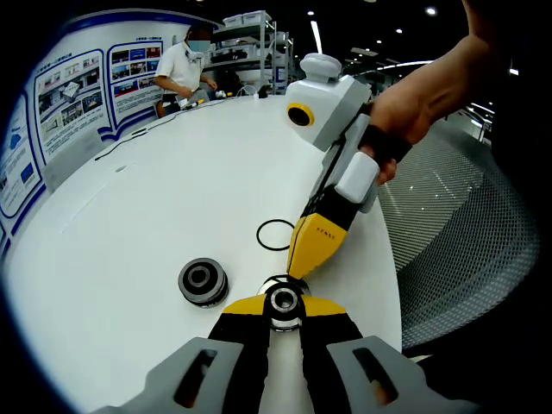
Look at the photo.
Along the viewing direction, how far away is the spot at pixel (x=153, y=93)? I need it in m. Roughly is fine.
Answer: Around 1.62m.
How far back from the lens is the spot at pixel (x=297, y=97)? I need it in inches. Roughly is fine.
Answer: Around 5in.
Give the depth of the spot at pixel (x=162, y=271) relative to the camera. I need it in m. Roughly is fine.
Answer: Around 0.15m.
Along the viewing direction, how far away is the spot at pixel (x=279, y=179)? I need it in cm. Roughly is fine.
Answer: Around 28cm.
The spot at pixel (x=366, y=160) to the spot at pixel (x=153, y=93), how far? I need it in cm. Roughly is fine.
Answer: Around 280cm.
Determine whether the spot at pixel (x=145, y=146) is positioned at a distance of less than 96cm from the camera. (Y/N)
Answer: Y.
